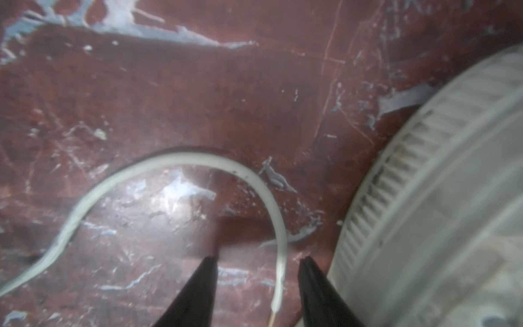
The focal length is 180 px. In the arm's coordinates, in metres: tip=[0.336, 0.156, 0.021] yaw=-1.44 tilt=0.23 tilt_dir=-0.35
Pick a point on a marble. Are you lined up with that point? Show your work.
Marble: pixel (260, 81)
Spot straight below the gripper: (256, 252)
Error right in the picture ≈ 0.001 m
Error up in the picture ≈ 0.084 m
Picture right, in the arm's axes = (cos(yaw), sin(yaw)) = (cos(-1.44), sin(-1.44)) = (0.130, -0.991)
Picture up, in the arm's axes = (-sin(yaw), cos(yaw)) = (0.991, 0.130)
Move = error right · picture right + error up · picture up = 0.001 · (0.130, -0.991) + 0.084 · (0.991, 0.130) = (0.083, 0.010) m
Target = tip + move = (0.336, 0.156) + (0.083, 0.010) = (0.419, 0.166) m
Length of the move = √(0.083² + 0.010²) = 0.084 m
Lined up (within 0.02 m)? 0.084 ≥ 0.02, so no
